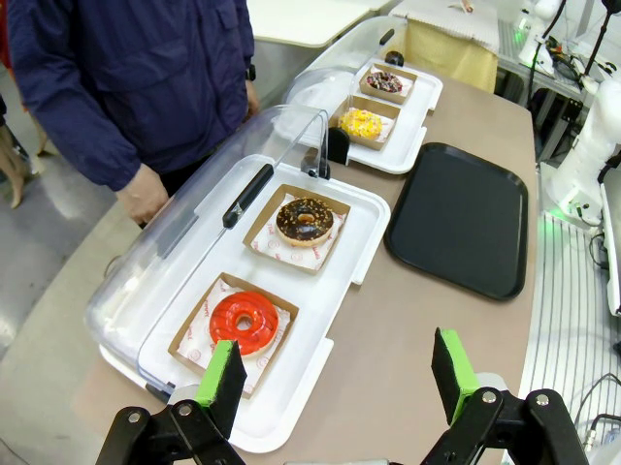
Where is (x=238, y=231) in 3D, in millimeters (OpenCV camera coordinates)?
(-123, -11, 592)

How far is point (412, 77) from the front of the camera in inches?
35.30

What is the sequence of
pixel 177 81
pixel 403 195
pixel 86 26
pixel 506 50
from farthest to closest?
pixel 506 50, pixel 403 195, pixel 177 81, pixel 86 26

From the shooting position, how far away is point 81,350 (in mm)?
1231

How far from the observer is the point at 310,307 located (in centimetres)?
51.2

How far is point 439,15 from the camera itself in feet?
3.891

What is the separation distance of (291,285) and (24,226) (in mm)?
2056

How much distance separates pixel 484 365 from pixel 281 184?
0.452 metres

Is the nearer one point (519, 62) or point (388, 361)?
point (388, 361)

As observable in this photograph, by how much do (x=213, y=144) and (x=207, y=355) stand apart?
46.4cm

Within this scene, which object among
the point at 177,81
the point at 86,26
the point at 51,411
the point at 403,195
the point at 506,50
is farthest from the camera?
the point at 506,50

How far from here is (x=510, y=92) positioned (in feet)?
4.868

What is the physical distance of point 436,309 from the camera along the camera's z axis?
1.697 feet

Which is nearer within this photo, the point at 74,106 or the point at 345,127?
the point at 74,106

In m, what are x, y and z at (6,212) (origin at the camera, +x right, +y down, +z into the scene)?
(-2.025, -0.168, 1.706)

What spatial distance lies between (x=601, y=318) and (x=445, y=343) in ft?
2.733

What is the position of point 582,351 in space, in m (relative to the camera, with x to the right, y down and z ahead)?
(0.594, 0.248, 0.574)

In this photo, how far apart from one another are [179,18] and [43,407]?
1534 millimetres

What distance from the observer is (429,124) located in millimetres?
796

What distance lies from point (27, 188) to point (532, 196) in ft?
8.818

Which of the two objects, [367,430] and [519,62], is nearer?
[367,430]

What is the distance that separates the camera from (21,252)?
1.546m

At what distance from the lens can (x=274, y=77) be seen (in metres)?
1.776
